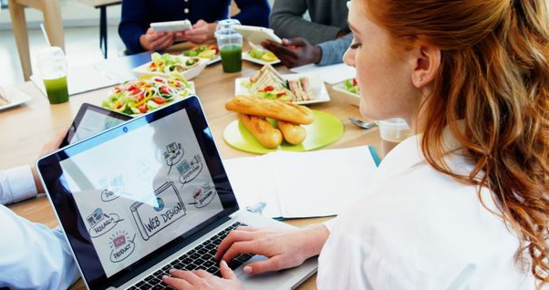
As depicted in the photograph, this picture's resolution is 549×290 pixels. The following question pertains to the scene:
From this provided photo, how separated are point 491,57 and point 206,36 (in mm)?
1639

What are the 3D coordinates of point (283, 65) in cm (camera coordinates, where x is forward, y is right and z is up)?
(188, 3, 28)

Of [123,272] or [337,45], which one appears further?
[337,45]

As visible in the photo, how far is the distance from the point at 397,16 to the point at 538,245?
0.33 meters

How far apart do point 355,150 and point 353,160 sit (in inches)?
1.7

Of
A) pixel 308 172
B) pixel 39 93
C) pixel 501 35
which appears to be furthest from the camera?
pixel 39 93

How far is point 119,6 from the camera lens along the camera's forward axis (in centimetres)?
563

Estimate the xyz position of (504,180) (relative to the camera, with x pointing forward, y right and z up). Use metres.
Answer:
(0.66, 0.28, -0.04)

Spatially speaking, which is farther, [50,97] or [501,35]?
[50,97]

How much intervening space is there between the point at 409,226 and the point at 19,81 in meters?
4.37

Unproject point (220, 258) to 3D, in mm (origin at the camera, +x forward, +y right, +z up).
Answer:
(876, -88, -184)

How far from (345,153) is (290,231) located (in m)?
0.40

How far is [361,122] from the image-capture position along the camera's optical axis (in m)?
1.42

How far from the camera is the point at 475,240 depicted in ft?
2.04

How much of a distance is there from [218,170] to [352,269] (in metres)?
0.40

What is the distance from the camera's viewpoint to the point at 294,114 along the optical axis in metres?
1.36

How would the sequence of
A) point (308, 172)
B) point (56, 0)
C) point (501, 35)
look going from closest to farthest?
point (501, 35), point (308, 172), point (56, 0)

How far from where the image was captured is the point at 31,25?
5694 millimetres

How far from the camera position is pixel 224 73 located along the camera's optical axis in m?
1.85

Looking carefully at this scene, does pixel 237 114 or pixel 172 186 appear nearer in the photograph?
pixel 172 186

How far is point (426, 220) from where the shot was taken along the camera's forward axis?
0.61 m

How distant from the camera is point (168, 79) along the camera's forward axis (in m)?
1.55

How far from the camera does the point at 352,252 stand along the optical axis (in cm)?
64
